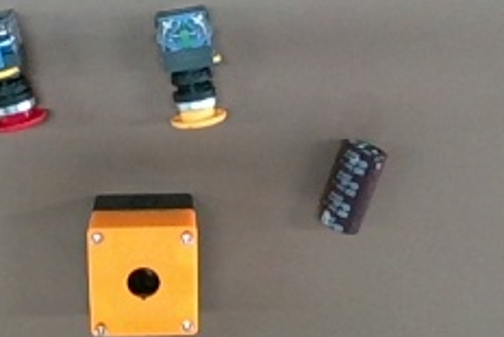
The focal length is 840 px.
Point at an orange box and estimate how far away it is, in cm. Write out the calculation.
Position in the image: (144, 235)
Opposite edges: (143, 194), (143, 335)
Size in pixels = 335 - 194 = 141 px
True size ~ 9.6 cm
Distance from the camera = focal length * true size / size in pixels = 840 * 9.6 / 141 = 57.2 cm
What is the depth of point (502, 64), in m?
0.59
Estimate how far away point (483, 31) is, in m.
0.58
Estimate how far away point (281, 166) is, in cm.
60.3
